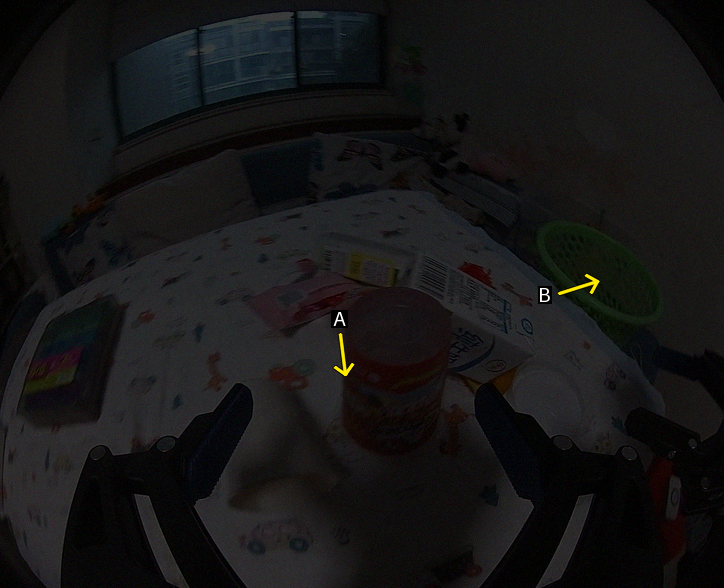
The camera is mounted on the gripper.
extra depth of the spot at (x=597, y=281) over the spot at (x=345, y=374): 0.28 metres.
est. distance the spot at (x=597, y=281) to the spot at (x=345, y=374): 0.59 metres.
